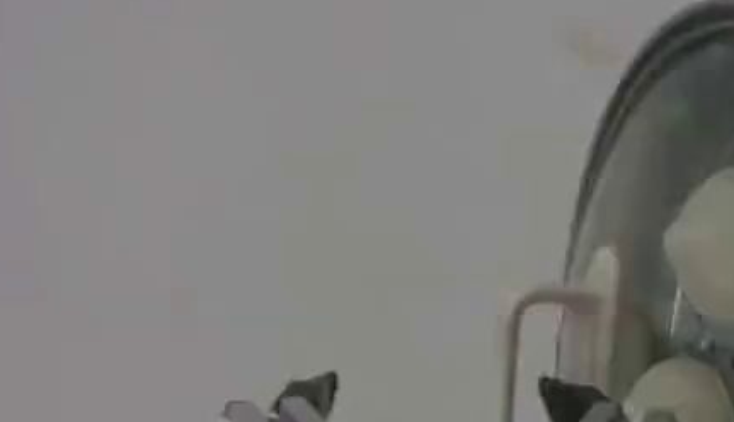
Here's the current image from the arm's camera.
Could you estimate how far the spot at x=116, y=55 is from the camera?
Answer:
Looks like 63.8cm.
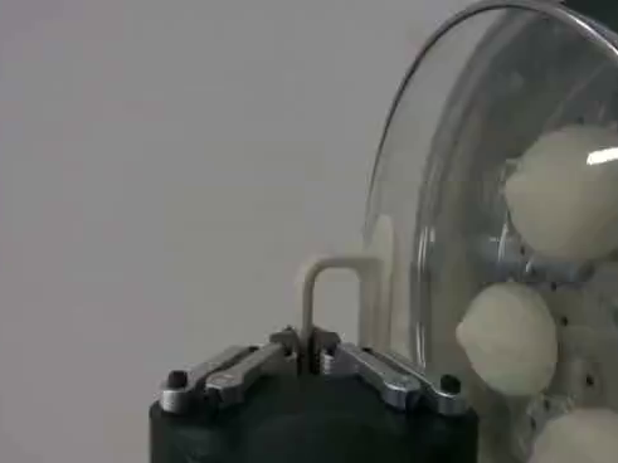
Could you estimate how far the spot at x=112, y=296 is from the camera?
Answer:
Looks like 53.6cm.
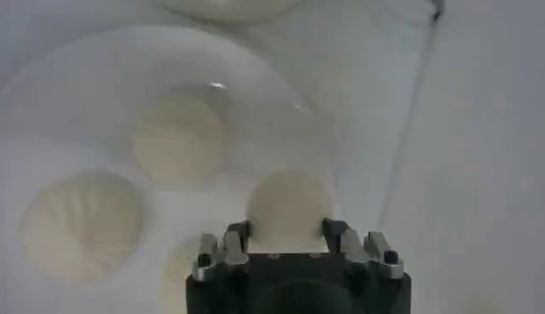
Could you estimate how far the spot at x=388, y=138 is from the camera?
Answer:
Looks like 37.2cm.
